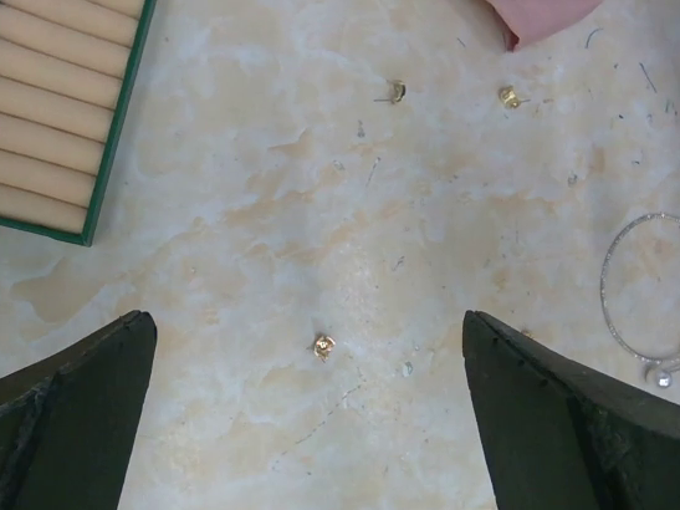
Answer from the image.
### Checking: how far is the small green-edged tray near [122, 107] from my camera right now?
10.1 inches or so.

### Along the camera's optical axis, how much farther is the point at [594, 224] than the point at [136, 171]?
Something like 4.0 inches.

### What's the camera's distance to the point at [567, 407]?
The point at [567, 407] sits about 3.6 inches away.

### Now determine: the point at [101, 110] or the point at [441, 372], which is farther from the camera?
The point at [441, 372], I'd say.

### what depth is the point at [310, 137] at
Maybe 12.1 inches.

